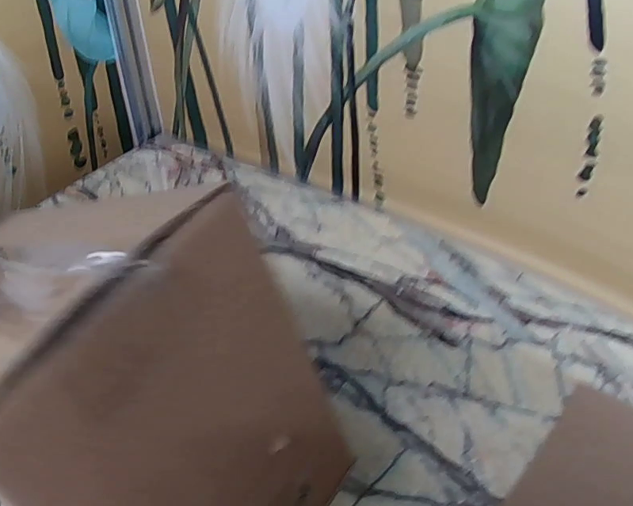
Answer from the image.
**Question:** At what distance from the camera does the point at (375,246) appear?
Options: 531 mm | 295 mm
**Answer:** 531 mm

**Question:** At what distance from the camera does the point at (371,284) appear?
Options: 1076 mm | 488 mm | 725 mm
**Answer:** 488 mm

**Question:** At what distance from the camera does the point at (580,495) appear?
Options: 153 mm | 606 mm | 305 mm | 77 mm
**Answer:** 153 mm

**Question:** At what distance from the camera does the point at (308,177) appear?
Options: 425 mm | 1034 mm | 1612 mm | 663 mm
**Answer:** 663 mm

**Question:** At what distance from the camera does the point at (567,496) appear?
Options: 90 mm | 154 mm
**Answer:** 154 mm

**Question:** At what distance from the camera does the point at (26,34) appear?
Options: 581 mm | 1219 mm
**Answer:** 581 mm

